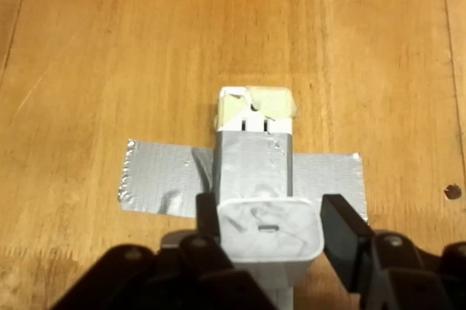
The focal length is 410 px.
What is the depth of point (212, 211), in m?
0.146
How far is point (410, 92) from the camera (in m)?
0.272
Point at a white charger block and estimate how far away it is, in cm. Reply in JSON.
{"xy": [269, 226], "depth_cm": 16.2}
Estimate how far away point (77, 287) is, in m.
0.101
